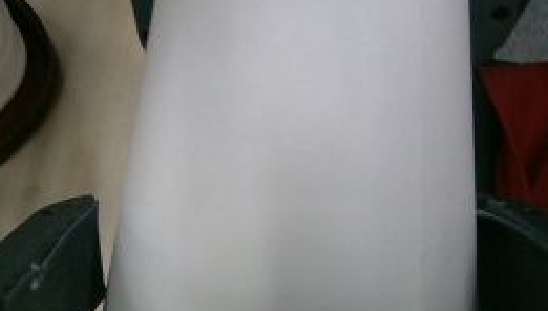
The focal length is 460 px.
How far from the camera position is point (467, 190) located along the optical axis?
0.240ft

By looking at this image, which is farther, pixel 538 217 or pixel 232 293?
pixel 538 217

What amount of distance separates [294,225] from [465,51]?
0.041 m

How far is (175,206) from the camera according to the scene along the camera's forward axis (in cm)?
6.5

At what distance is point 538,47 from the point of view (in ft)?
3.575

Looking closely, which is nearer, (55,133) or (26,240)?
(26,240)

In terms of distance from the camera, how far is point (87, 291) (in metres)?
0.085

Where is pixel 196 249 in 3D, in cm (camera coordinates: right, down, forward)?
(-1.1, 1.3, 6.2)

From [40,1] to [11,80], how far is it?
0.061 m

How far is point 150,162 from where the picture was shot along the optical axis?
0.231 ft

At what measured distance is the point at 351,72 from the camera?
0.213 ft

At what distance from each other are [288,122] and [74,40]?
0.184m

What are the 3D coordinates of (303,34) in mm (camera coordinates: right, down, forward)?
(4, -17, 65)

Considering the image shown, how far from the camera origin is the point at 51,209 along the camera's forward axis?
0.087 meters

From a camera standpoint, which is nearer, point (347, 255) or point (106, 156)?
point (347, 255)

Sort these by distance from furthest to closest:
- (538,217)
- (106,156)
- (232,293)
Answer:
(106,156), (538,217), (232,293)

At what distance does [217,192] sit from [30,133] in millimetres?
157

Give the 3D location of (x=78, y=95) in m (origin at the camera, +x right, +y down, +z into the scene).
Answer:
(-0.088, -0.027, 0.200)

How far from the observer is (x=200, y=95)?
67mm

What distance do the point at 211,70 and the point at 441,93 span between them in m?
0.034

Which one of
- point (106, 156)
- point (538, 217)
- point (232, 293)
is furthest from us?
point (106, 156)

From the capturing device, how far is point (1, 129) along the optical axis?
177 millimetres
